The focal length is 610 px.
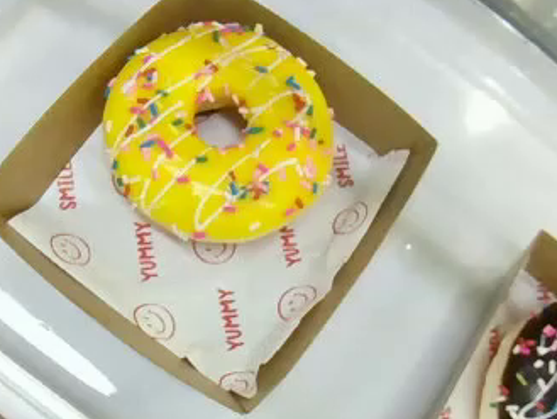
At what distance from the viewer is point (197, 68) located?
0.790 feet

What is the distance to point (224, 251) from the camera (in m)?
0.248

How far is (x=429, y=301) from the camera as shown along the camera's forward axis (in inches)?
10.46

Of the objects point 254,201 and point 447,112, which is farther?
point 447,112

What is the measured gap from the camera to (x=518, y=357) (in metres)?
0.236

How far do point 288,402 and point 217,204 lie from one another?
85 mm

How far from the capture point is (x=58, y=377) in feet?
0.723

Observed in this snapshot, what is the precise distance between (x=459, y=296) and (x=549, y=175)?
0.089 metres

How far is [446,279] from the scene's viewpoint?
27.1 centimetres

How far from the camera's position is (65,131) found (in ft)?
0.779

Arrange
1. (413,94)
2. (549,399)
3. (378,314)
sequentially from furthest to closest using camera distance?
(413,94) > (378,314) > (549,399)

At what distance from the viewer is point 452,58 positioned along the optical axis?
30.7 centimetres

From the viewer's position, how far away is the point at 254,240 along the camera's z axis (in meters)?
0.252

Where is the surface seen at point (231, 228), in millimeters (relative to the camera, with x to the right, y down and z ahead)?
(-18, 7, 230)

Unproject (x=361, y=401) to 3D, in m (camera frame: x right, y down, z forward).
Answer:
(0.036, 0.079, 0.246)

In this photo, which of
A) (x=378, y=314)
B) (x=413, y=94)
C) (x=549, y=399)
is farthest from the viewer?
(x=413, y=94)

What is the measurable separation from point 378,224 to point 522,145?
0.109 m

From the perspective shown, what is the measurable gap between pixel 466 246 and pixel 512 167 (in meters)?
0.054

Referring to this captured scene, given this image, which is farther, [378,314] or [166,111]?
[378,314]

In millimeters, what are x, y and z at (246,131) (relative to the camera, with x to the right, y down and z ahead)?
(-13, -32, 250)

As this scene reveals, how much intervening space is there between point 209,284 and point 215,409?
5.0 cm

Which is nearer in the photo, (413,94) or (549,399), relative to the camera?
(549,399)

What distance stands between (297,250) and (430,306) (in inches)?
2.60
